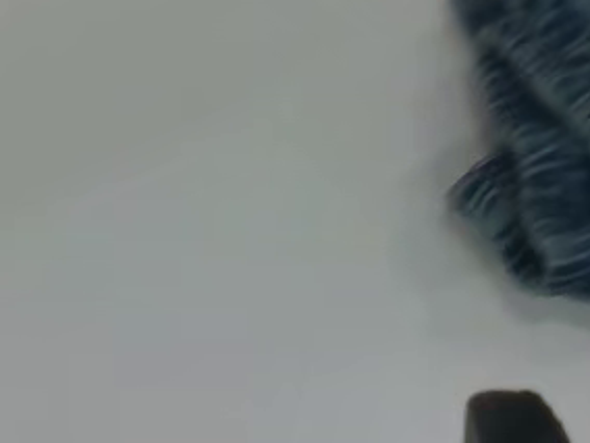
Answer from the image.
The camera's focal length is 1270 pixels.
measured depth of the surface at (329, 385) (cm) ... 43.7
measured depth of the surface at (252, 100) (cm) ... 48.2
measured depth of the surface at (34, 433) (cm) ... 46.0
measured depth of the surface at (354, 75) (cm) ... 47.4
measured depth of the surface at (412, 1) (cm) ... 47.8
measured depth of the surface at (111, 71) (cm) ... 50.2
depth at the surface at (287, 404) (cm) ... 43.8
the surface at (354, 75) ↔ the surface at (252, 100) distance (cm) ... 4.0
